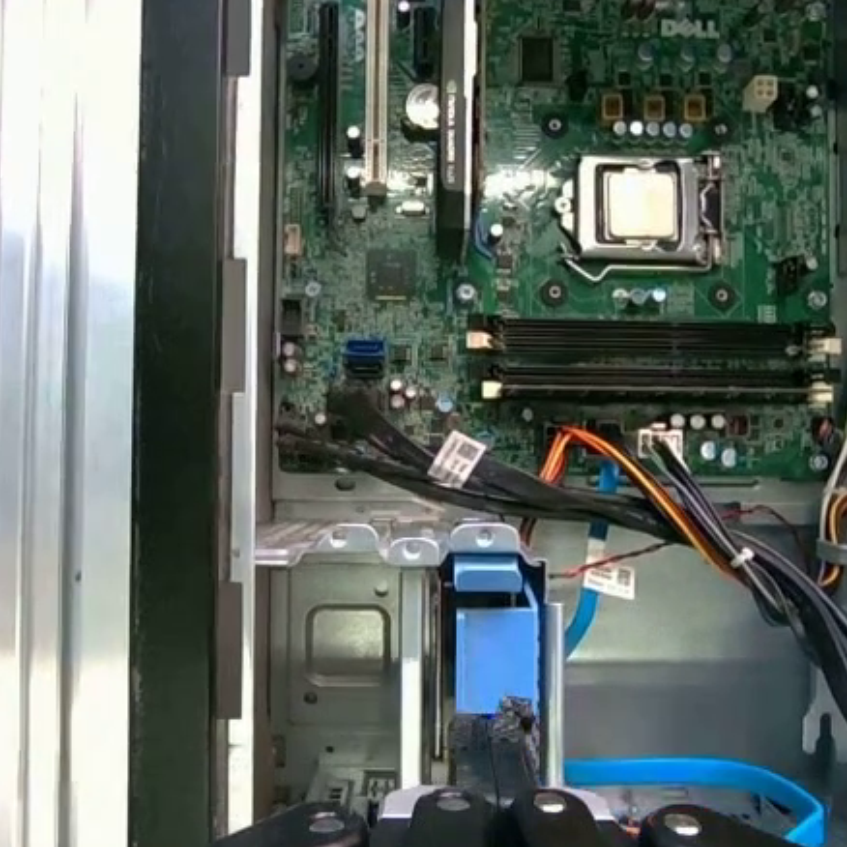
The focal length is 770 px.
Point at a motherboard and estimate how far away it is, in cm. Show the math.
Location: (559, 180)
Opposite edges: (281, 228), (830, 228)
Apparent size = 830 - 281 = 549 px
Physical size ≈ 24.4 cm
Depth = focal length × physical size / apparent size = 770 × 24.4 / 549 = 34.2 cm
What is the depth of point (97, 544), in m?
0.346
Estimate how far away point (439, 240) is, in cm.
28.6
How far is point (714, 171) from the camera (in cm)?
33.8
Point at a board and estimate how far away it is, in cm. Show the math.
Location: (370, 277)
Opposite edges: (282, 219), (831, 228)
Apparent size = √((831 - 282)² + (228 - 219)²) = 549 px
Physical size ≈ 24.5 cm
Depth = focal length × physical size / apparent size = 770 × 24.5 / 549 = 34.4 cm
